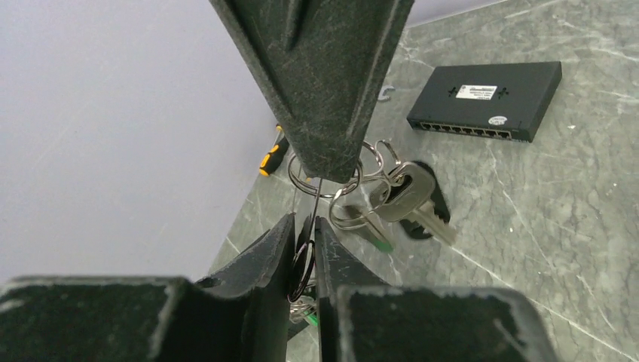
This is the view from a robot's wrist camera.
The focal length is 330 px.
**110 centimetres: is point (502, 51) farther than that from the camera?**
no

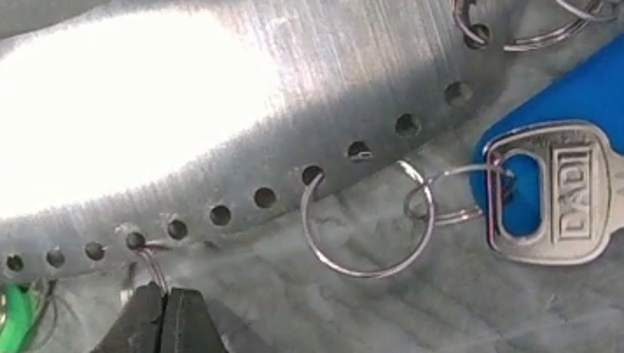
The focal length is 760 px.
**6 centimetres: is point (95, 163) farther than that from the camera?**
yes

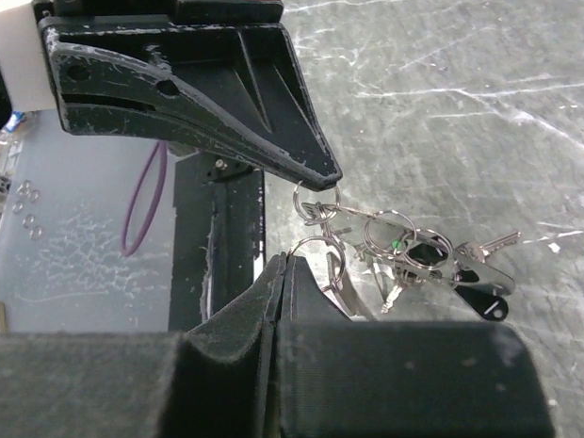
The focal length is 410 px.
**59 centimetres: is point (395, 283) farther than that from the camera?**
no

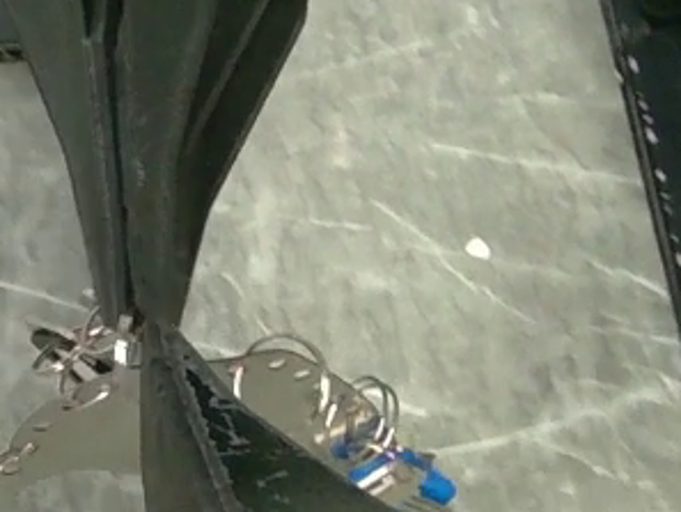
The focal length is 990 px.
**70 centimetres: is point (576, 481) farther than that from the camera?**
no

